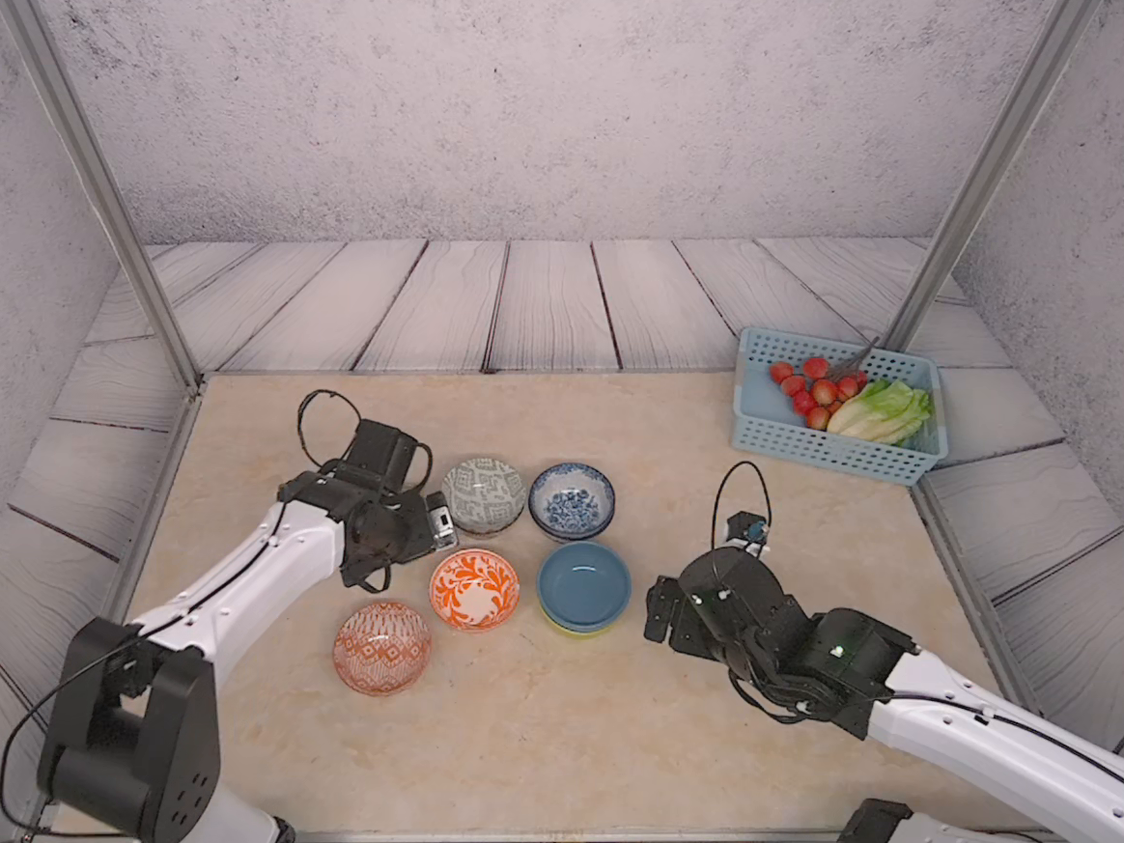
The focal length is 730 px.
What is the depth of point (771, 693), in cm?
56.6
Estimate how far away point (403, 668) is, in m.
0.895
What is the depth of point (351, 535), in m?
0.633
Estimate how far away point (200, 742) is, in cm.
45.3
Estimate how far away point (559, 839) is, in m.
0.798
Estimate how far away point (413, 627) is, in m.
0.907
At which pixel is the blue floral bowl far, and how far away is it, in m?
(570, 501), 1.037 m
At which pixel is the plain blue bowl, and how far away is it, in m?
(581, 586), 0.926 m
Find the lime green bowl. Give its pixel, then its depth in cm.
(544, 611), 89.8 cm
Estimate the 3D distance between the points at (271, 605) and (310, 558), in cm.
5.0
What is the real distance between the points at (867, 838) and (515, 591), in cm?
43.8
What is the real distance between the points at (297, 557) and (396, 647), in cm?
39.3
